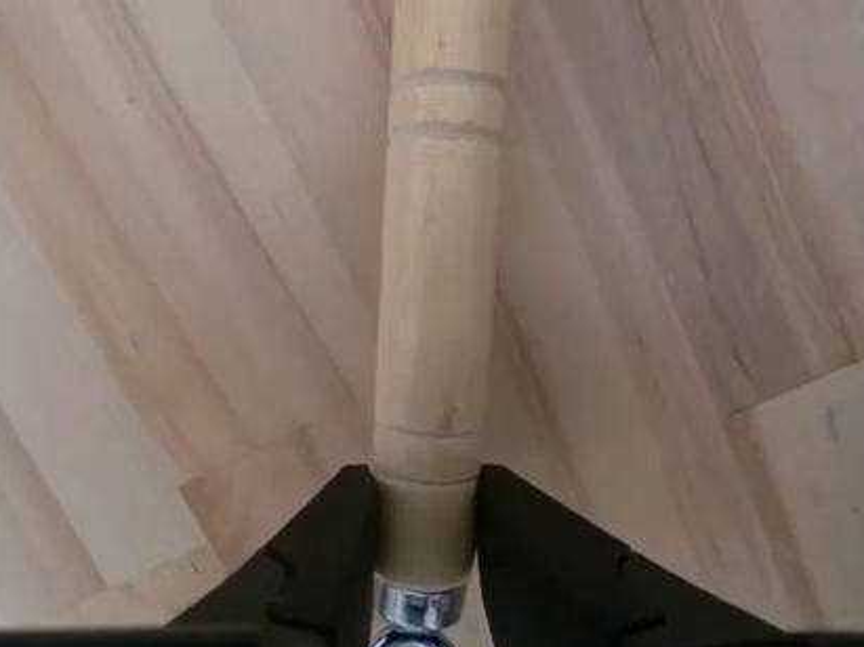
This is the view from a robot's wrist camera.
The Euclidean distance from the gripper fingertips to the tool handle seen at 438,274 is 3.8 cm.
